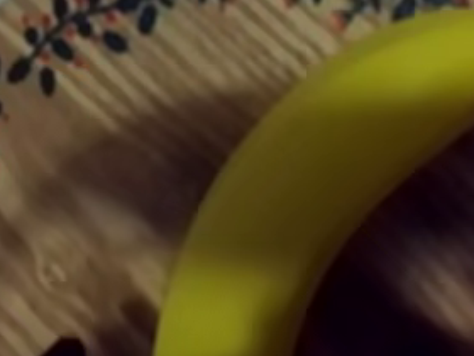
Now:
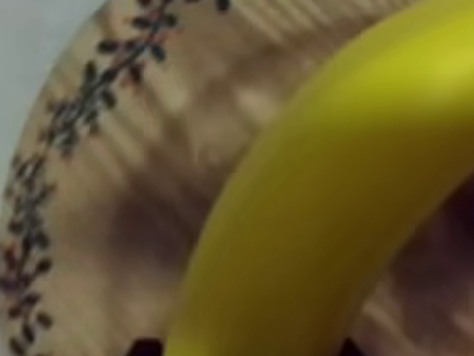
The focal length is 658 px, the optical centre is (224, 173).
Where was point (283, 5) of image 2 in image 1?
[116, 84]
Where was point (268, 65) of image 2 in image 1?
[106, 160]
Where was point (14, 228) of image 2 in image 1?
out of view
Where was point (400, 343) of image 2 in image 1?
out of view
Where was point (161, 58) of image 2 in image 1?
out of view
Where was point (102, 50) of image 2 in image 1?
out of view
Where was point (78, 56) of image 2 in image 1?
out of view
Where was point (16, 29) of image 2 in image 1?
out of view
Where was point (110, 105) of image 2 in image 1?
out of view
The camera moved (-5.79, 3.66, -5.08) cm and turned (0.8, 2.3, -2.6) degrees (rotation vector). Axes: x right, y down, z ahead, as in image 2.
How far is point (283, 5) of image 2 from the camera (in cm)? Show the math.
In image 1: (116, 84)
Lens distortion: small
Without the rotation = (116, 84) rotated by (-0.8, -2.3, 2.6) degrees = (93, 87)
Shift in x = 93 - 283 = -190 px
Pixels from centre = 93 - 224 = -131 px
Depth = (focal length × move right - pixels from centre × move ahead) / shift = (658 × (-5.79) - (-131) × (-5.08)) / (-190) = (-3809.82 - 665.48) / (-190) = -4475.3 / (-190) = 23.6 cm
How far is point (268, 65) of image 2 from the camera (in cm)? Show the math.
In image 1: (106, 160)
Lens distortion: small
Without the rotation = (106, 160) rotated by (-0.8, -2.3, 2.6) degrees = (79, 163)
Shift in x = 79 - 268 = -189 px
Pixels from centre = 79 - 224 = -145 px
Depth = (focal length × move right - pixels from centre × move ahead) / shift = (658 × (-5.79) - (-145) × (-5.08)) / (-189) = (-3809.82 - 736.6) / (-189) = -4546.42 / (-189) = 24.1 cm
